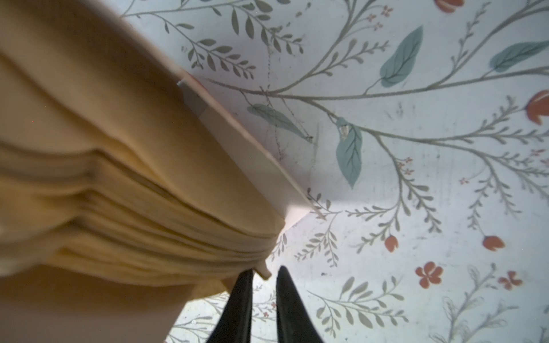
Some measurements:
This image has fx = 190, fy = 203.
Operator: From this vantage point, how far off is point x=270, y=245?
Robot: 11.8 cm, roughly.
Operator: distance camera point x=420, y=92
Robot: 10.7 cm from the camera.
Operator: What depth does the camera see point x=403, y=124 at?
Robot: 11.1 cm, roughly.
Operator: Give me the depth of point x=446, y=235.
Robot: Around 11.8 cm.
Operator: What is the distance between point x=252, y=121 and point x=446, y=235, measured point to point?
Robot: roughly 13.7 cm
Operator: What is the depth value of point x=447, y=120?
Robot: Roughly 10.8 cm.
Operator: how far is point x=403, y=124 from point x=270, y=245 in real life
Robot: Roughly 10.2 cm in a straight line.
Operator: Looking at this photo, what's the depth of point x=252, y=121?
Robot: 12.1 cm, roughly.
